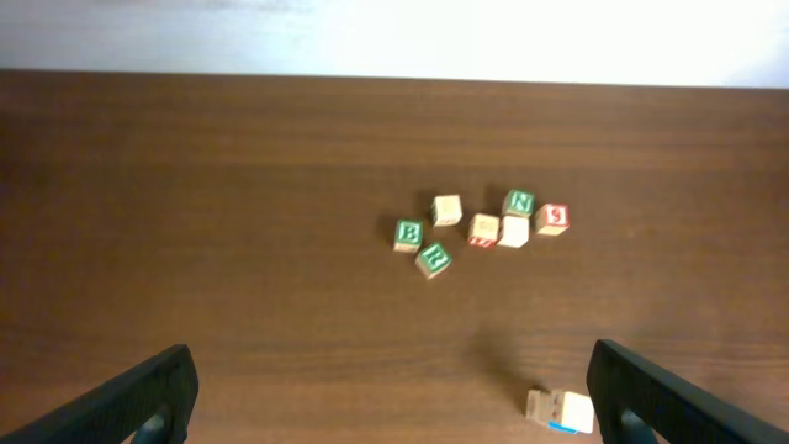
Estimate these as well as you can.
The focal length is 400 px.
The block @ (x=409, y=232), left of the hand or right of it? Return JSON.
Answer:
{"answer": "right"}
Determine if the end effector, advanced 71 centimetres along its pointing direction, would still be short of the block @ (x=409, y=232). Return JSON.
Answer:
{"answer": false}
